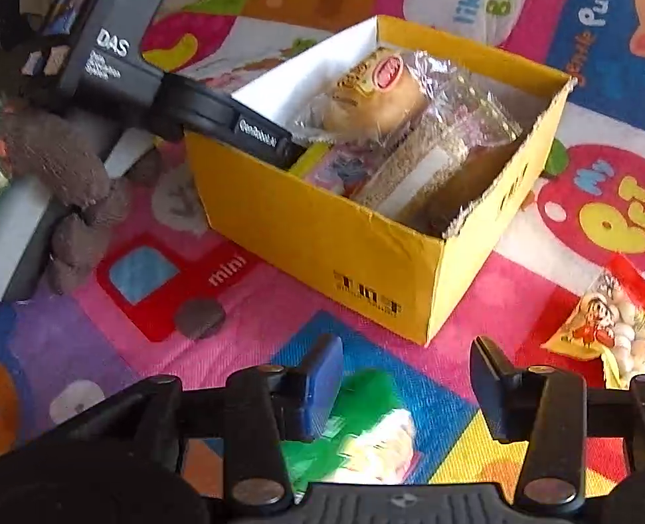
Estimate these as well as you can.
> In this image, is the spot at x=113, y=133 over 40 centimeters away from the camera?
No
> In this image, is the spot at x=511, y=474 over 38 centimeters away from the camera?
No
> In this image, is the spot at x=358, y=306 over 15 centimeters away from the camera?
Yes
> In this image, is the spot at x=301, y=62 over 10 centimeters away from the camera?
Yes
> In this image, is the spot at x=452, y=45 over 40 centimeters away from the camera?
No
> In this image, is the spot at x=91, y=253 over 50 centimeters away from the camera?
No
